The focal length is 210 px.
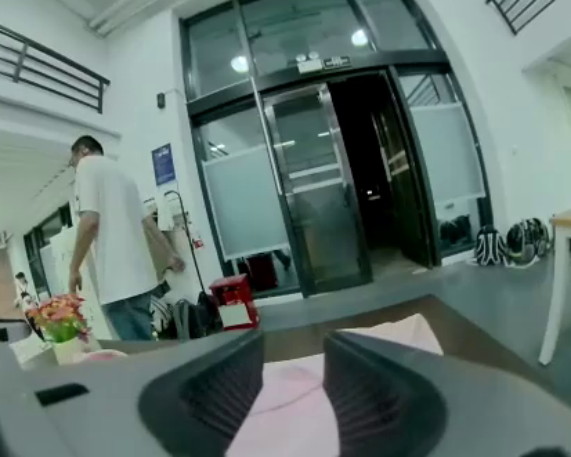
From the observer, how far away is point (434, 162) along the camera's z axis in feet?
6.974

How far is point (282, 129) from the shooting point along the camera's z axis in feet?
7.580

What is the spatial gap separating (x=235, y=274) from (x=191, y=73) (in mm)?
2921

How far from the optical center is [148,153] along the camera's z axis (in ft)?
7.335

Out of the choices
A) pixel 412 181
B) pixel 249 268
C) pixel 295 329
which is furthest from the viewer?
pixel 249 268

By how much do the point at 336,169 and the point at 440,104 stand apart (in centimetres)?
166.6

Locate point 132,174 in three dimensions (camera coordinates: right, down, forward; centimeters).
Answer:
(-196.3, -69.3, 229.8)

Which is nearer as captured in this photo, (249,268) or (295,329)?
(295,329)

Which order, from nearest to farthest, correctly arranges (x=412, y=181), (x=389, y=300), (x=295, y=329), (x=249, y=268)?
(x=295, y=329) → (x=389, y=300) → (x=412, y=181) → (x=249, y=268)

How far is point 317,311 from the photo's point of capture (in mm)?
2016

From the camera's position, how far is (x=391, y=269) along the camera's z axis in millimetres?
2526

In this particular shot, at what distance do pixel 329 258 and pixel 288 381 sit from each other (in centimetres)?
217.6

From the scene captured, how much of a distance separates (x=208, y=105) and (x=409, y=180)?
8.677 feet

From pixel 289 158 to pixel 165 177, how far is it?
57.86 inches

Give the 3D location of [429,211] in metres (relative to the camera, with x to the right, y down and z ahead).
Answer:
(1.644, -0.195, 2.099)

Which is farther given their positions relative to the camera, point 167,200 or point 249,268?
point 249,268

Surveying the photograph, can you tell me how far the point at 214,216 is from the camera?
2.551m

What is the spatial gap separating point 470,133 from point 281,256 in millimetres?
2909

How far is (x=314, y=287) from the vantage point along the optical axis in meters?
2.408

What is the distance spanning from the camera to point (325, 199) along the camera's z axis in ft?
7.584

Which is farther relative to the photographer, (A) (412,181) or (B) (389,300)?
(A) (412,181)

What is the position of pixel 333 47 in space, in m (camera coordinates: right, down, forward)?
(0.614, -2.368, 2.185)

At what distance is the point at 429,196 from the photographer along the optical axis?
2.074 m
